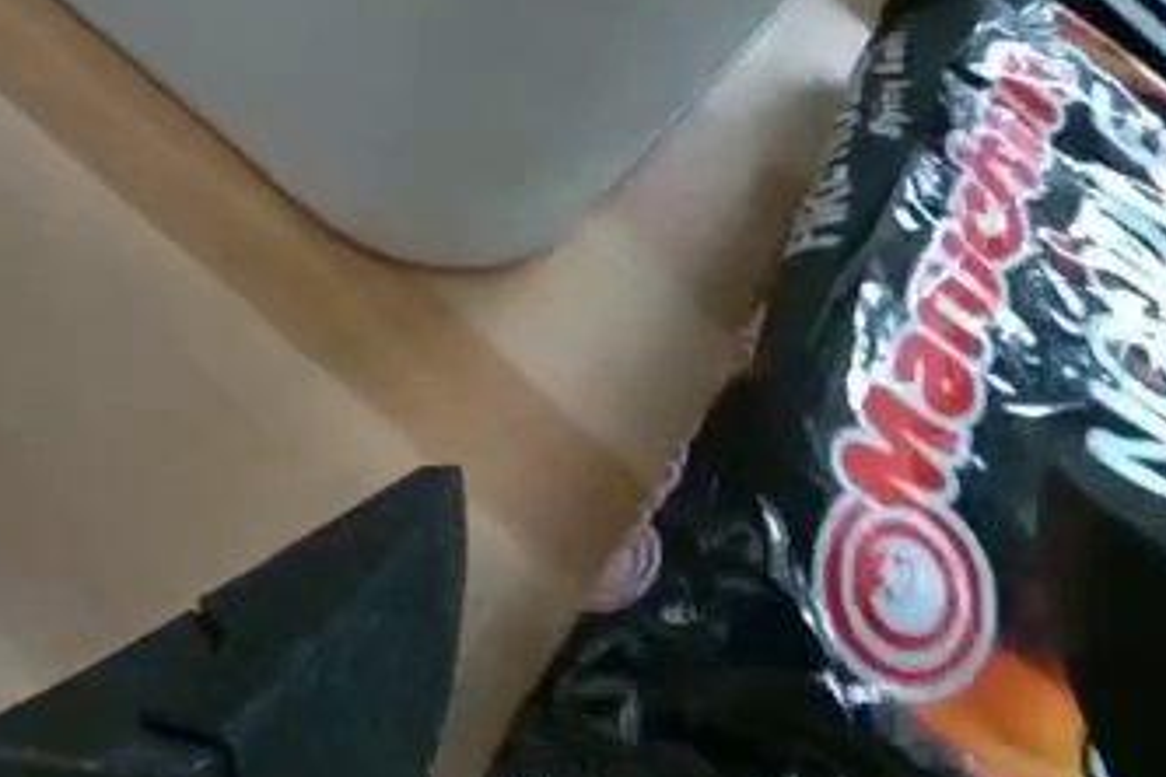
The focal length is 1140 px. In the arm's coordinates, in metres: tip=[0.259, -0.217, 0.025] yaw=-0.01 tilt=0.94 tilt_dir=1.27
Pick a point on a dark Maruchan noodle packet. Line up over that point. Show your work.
Dark Maruchan noodle packet: at (1055, 383)
Going straight down, the gripper lands at: (719, 545)
Gap right in the image ≈ 0.045 m
Gap up in the image ≈ 0.025 m
Image right, in the arm's axes = (cos(yaw), sin(yaw)) = (cos(-0.01), sin(-0.01)) = (1.000, -0.010)
Image up, in the arm's axes = (-sin(yaw), cos(yaw)) = (0.010, 1.000)
Move = gap right × image right + gap up × image up = 0.045 × (1.000, -0.010) + 0.025 × (0.010, 1.000) = (0.045, 0.025) m
Target = tip + move = (0.259, -0.217) + (0.045, 0.025) = (0.304, -0.192) m
Distance to move = √(0.045² + 0.025²) = 0.051 m
Already lined up (within 0.02 m)? 0.051 ≥ 0.02, so no
